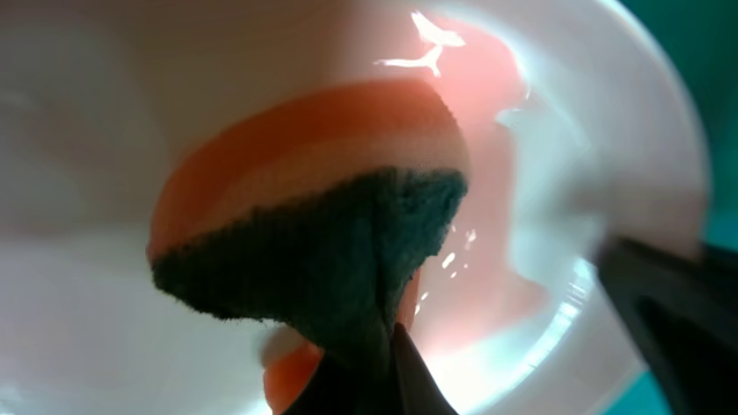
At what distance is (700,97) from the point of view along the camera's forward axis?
0.311ft

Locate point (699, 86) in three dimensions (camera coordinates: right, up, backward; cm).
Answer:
(8.2, 3.0, -9.3)

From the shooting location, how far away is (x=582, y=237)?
104 mm

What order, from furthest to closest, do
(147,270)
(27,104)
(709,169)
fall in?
(709,169) → (147,270) → (27,104)

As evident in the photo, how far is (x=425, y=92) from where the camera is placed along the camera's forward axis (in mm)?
76

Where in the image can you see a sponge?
(310,241)

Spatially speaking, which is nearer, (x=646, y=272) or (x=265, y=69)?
(x=265, y=69)

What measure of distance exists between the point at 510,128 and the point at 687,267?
51mm

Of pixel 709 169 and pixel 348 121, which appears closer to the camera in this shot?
pixel 348 121

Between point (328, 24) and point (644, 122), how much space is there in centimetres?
8.0

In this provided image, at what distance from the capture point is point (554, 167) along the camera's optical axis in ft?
0.30

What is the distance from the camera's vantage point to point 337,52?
69 millimetres

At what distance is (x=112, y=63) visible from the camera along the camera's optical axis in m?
0.06

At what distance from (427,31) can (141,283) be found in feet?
0.27

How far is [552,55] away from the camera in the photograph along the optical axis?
3.06 inches

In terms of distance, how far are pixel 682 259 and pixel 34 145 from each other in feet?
0.45

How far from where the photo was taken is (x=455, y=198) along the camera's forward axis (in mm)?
85

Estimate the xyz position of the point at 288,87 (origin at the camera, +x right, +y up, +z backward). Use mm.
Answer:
(-15, 23, -71)
